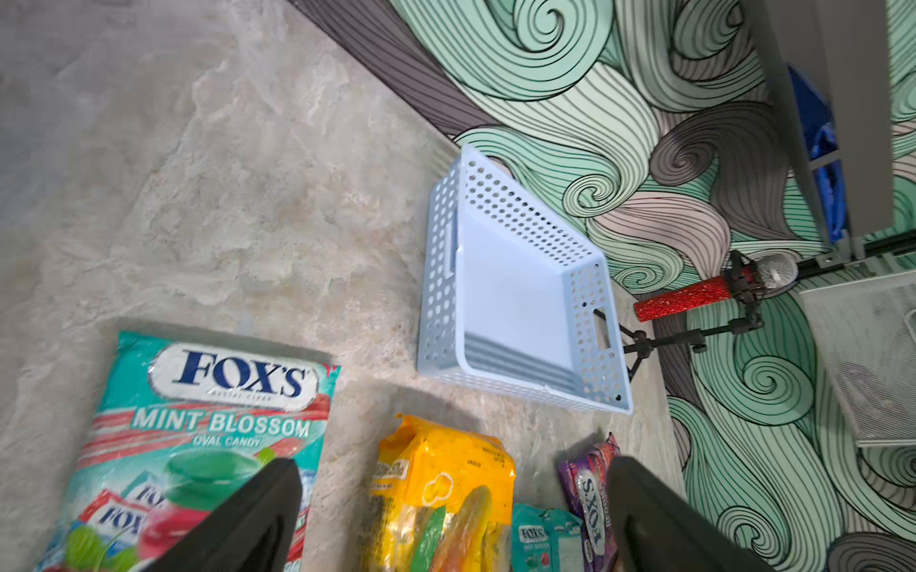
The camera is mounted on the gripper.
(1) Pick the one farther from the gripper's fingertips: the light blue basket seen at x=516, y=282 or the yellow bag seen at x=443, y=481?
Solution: light blue basket
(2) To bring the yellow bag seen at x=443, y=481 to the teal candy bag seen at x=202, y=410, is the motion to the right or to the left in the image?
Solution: left
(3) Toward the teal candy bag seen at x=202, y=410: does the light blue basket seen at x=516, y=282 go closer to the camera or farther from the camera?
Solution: closer
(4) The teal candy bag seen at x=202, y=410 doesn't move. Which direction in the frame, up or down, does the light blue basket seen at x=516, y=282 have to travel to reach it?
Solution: down
